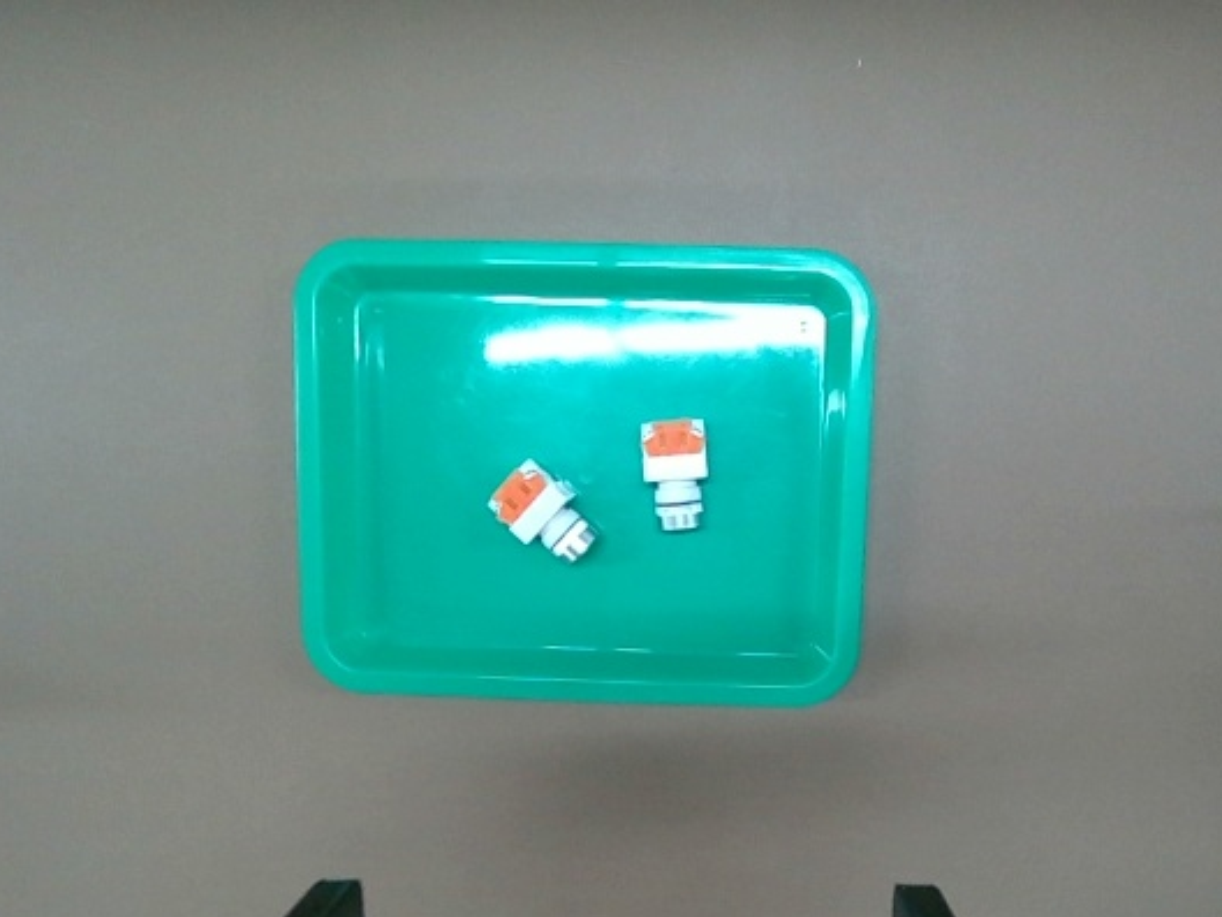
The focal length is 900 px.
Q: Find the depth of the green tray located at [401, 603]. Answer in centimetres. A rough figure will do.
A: roughly 56 centimetres
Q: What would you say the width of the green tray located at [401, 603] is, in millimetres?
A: roughly 331 millimetres
